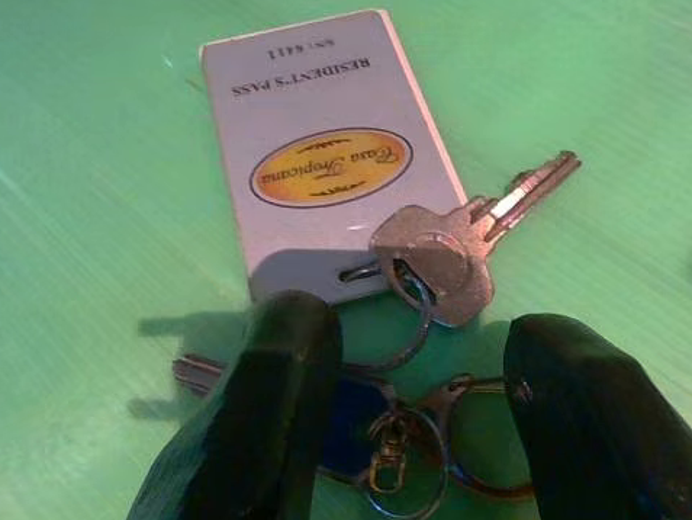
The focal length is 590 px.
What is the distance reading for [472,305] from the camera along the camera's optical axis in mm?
114

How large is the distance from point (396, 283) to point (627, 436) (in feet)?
0.20

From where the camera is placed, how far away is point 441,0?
0.16 metres

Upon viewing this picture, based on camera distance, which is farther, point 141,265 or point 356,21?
point 356,21

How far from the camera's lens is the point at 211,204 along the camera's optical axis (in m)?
0.14

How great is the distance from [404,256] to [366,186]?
0.067 ft

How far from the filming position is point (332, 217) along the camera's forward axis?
0.13 meters

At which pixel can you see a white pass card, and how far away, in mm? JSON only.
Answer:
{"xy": [318, 148], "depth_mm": 137}

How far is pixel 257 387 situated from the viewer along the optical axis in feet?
0.24

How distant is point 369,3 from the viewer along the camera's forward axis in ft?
0.53

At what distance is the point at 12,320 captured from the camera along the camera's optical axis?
13.0cm

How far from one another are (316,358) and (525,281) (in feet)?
0.16

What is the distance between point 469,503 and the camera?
0.326 ft

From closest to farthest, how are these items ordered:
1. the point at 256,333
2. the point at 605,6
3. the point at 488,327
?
the point at 256,333 → the point at 488,327 → the point at 605,6

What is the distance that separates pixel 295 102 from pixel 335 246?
4.2 centimetres

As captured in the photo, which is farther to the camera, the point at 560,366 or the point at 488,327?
the point at 488,327

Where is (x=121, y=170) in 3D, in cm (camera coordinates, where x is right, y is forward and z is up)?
(-5.4, 14.5, 2.1)

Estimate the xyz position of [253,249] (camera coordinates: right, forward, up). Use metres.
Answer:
(-0.020, 0.127, 0.002)
